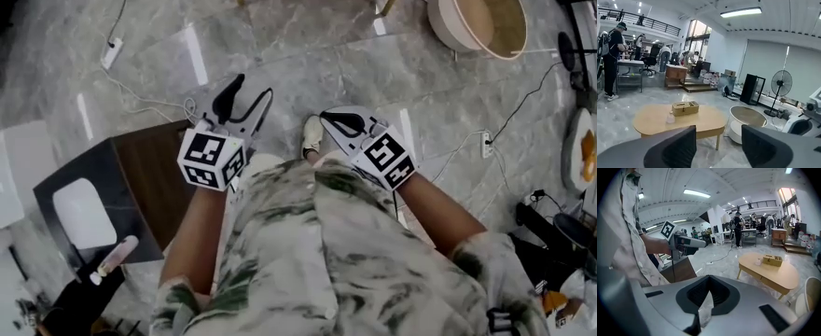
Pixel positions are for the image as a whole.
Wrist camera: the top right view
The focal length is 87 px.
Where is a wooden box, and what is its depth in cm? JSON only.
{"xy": [685, 107], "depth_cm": 93.5}
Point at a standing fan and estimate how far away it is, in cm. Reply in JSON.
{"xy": [781, 84], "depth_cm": 250.5}
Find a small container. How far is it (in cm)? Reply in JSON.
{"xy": [670, 118], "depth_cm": 76.9}
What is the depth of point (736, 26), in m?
3.669
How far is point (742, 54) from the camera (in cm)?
403.4
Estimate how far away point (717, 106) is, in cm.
252.1
